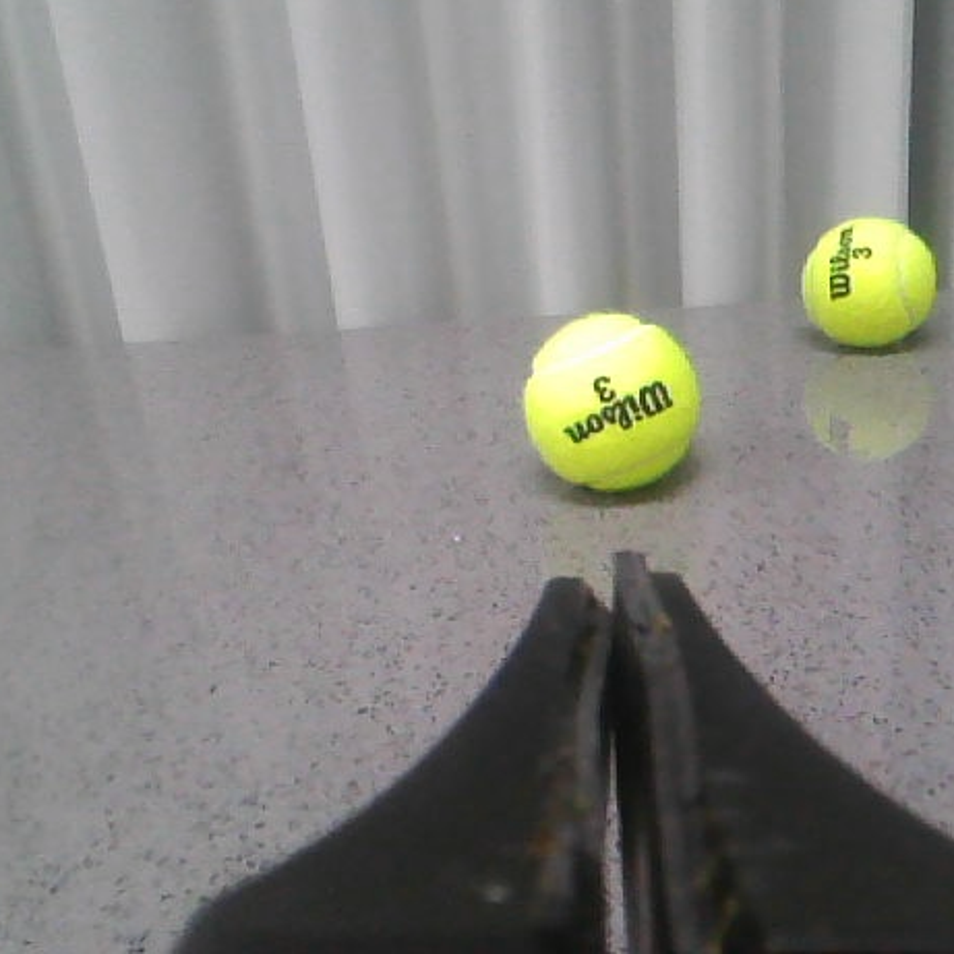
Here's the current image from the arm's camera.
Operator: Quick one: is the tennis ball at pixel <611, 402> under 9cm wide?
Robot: Yes.
